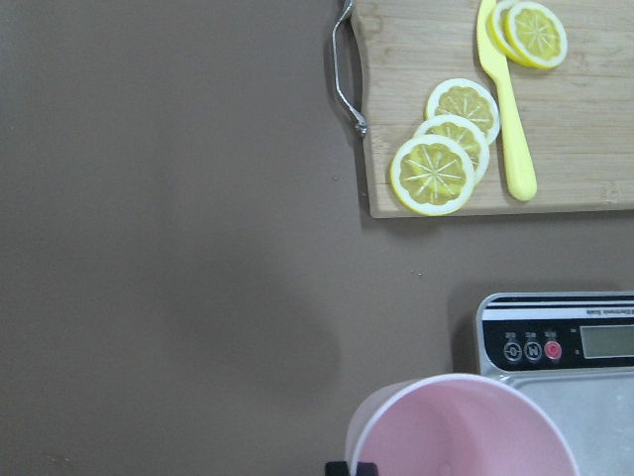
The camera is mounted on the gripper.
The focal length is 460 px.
the spot at pixel 465,221 distance from viewpoint (millimeters) ... 339
the spot at pixel 493,304 z distance from camera (millimeters) ... 305
less depth (the spot at pixel 412,218 vs the spot at pixel 40,245) ... spot at pixel 40,245
